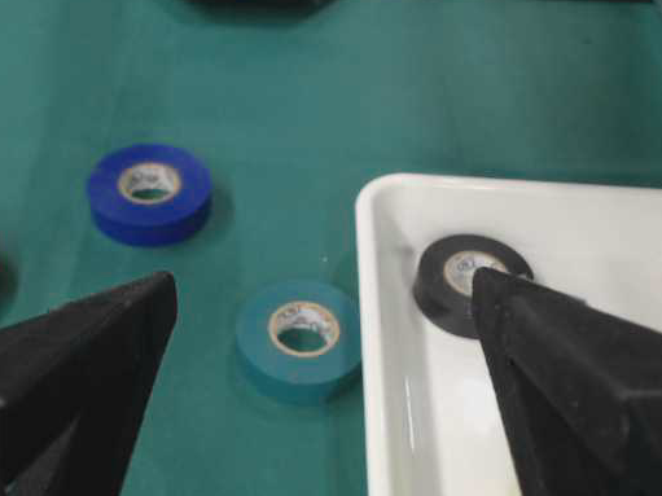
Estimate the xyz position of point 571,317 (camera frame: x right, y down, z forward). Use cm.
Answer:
(3.4, 1.0, 11.9)

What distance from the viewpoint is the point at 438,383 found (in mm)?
433

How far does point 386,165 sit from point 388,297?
0.431 feet

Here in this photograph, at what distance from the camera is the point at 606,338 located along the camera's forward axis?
109 millimetres

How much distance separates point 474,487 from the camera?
392 mm

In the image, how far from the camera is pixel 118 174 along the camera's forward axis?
501 millimetres

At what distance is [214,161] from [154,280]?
1.340 ft

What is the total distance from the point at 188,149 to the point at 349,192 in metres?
0.109

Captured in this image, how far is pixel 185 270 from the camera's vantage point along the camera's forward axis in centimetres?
47.5

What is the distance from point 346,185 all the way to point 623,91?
0.259 metres

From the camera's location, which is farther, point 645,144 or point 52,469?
point 645,144

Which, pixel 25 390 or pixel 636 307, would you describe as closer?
pixel 25 390

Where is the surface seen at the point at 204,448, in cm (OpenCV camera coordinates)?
(-6.0, 9.5, 39.5)

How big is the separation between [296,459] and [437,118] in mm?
298

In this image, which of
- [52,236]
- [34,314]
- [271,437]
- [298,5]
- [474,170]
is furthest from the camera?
[298,5]

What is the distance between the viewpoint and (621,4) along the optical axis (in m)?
0.759

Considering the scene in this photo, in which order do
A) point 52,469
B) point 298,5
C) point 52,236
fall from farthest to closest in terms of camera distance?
point 298,5 > point 52,236 > point 52,469

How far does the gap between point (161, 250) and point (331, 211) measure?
108mm

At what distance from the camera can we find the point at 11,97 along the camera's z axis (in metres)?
0.568

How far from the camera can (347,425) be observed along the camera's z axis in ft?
1.353

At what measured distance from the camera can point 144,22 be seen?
65.2 cm

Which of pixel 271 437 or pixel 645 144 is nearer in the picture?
pixel 271 437

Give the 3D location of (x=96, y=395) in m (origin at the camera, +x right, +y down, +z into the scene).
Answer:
(-0.034, 0.021, 0.120)
